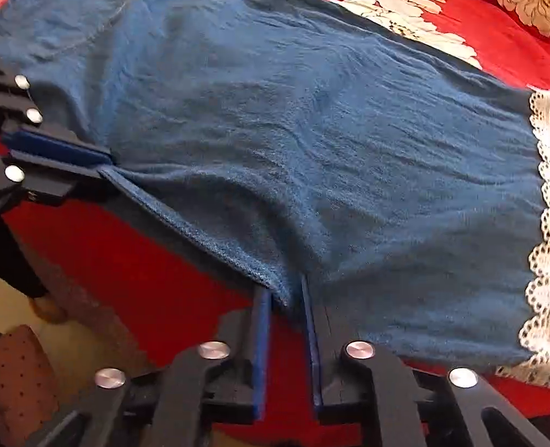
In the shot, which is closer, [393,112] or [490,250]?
[490,250]

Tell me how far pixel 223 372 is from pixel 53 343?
2.008ft

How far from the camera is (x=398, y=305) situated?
0.115 meters

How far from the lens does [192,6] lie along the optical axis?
0.202m

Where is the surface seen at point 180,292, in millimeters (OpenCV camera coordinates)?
(-42, 31, 144)

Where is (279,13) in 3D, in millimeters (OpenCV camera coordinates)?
(3, -158, 219)

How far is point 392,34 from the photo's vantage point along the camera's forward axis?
0.212 metres

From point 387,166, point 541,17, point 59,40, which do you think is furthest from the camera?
point 541,17

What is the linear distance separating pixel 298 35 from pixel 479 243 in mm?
167

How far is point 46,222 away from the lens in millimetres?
175

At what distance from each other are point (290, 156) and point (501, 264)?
0.101 m

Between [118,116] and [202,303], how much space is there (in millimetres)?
102

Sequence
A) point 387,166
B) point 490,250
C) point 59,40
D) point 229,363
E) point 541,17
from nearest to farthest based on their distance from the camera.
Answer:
point 229,363
point 490,250
point 387,166
point 59,40
point 541,17

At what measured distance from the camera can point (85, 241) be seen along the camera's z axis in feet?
0.540

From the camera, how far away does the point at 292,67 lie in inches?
6.33

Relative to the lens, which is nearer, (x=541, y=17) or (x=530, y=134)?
(x=530, y=134)

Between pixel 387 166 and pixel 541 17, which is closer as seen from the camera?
pixel 387 166

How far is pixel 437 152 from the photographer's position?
0.480 ft

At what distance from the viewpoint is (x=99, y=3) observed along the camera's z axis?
19.3 cm

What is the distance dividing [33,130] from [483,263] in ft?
0.669

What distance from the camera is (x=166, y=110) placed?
150 mm

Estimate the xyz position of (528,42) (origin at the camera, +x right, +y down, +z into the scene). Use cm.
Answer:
(32.4, -22.5, 28.9)

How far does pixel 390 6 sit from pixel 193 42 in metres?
0.242
